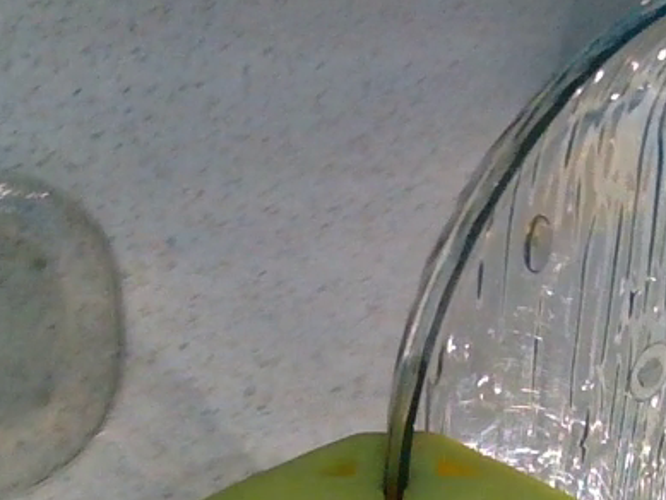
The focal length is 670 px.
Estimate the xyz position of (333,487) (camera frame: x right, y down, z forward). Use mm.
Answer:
(0, 26, 75)

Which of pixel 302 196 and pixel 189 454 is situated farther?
pixel 302 196

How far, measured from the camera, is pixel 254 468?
1.073 ft

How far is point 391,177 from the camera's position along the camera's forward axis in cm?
37.0

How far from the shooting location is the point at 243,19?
0.371 metres

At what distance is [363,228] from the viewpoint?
36.1cm

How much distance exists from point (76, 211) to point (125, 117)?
0.055 metres

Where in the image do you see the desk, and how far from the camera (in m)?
(178, 24), 0.363 m

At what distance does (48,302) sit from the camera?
0.323 meters

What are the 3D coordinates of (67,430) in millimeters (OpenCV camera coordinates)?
(-120, 82, 315)

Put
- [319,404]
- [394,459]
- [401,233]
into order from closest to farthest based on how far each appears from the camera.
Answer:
[394,459], [319,404], [401,233]

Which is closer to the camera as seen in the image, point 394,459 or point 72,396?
point 394,459

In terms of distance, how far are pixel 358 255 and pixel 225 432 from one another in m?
0.111

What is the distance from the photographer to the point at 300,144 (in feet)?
1.192

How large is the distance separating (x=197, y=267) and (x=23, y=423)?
0.104m

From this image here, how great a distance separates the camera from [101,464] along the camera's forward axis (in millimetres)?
315

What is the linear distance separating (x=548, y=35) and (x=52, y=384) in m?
0.344

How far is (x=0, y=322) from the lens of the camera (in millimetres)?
318
